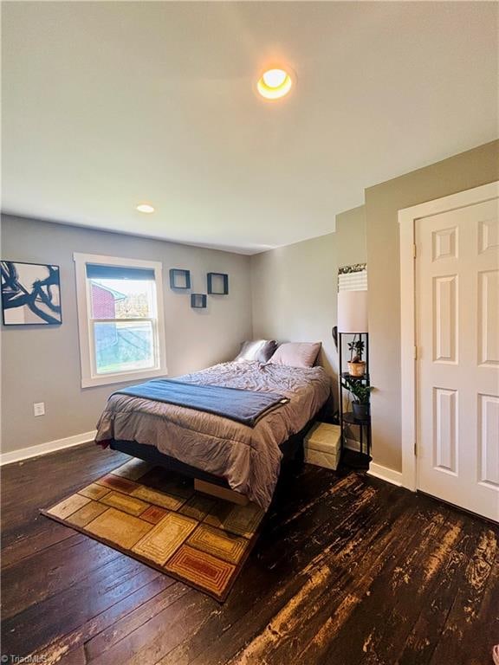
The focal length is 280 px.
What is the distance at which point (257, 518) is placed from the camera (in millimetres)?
1863

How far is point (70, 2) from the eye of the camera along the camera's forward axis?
910 mm

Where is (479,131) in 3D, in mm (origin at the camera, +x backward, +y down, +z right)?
(-1598, -1153, 1316)

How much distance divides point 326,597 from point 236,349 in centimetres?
353

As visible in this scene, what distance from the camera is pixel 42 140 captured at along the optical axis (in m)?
1.60

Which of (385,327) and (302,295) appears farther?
(302,295)

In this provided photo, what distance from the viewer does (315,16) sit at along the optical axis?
97 centimetres

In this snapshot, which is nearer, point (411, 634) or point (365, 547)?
point (411, 634)

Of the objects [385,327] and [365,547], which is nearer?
[365,547]

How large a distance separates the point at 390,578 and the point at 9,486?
2.83m

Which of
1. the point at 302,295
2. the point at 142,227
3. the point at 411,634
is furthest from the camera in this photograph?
the point at 302,295

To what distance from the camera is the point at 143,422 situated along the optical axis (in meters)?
2.25

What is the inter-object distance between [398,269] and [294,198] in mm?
1100

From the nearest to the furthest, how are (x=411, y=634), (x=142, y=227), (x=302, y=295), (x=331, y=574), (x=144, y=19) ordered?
1. (x=144, y=19)
2. (x=411, y=634)
3. (x=331, y=574)
4. (x=142, y=227)
5. (x=302, y=295)

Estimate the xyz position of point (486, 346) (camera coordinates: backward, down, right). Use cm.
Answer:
(-176, 9, 149)

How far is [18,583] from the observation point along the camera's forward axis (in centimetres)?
144

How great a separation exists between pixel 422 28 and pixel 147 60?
1050 millimetres

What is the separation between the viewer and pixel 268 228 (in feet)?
10.9

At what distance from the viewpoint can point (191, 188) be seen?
7.38ft

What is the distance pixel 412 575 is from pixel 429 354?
131 cm

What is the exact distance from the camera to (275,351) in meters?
3.94

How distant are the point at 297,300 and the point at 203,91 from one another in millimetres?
2915

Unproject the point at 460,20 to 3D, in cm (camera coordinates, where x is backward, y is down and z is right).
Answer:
(-100, -112, 76)
